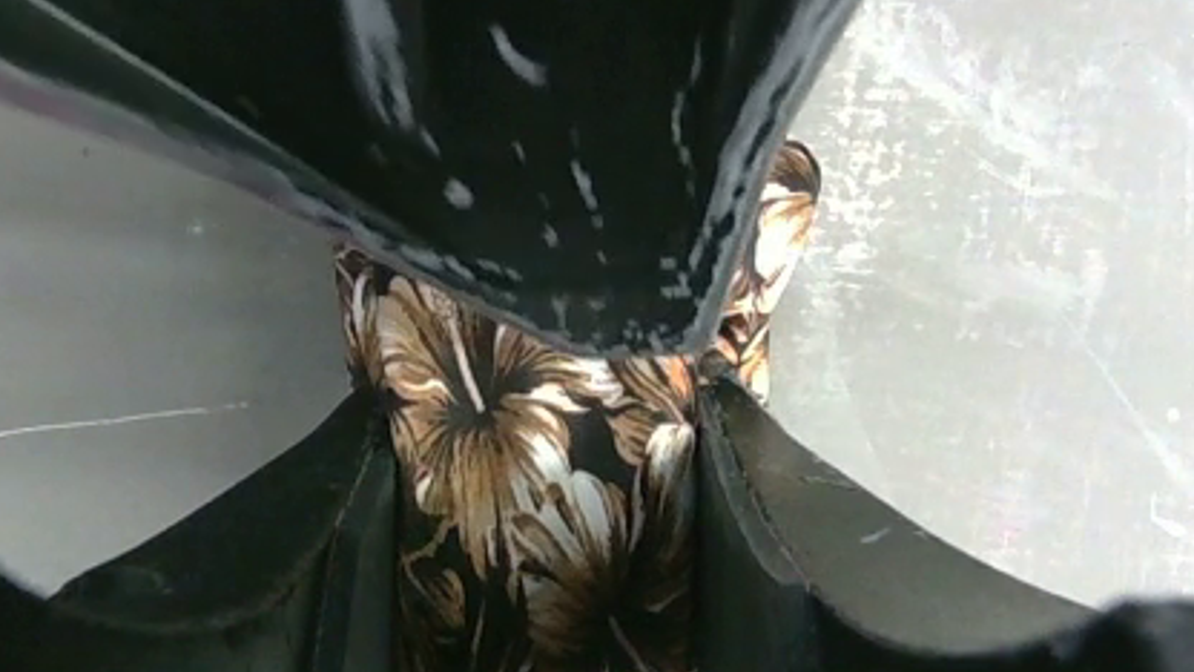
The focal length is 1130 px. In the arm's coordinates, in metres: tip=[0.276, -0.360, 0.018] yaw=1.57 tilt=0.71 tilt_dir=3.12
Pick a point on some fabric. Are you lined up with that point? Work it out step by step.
Fabric: at (543, 584)
Where the gripper would land, going straight down: (555, 372)
Error right in the image ≈ -0.001 m
Error up in the image ≈ -0.007 m
Image right, in the arm's axes = (cos(yaw), sin(yaw)) = (cos(1.57), sin(1.57)) = (0.001, 1.000)
Image up, in the arm's axes = (-sin(yaw), cos(yaw)) = (-1.000, 0.001)
Move = error right * image right + error up * image up = -0.001 * (0.001, 1.000) + (-0.007) * (-1.000, 0.001) = (0.007, -0.001) m
Target = tip + move = (0.276, -0.360) + (0.007, -0.001) = (0.283, -0.361) m
Length of the move = sqrt(0.007^2 + (-0.001)^2) = 0.007 m
Lined up (within 0.02 m)? 0.007 < 0.02, so yes
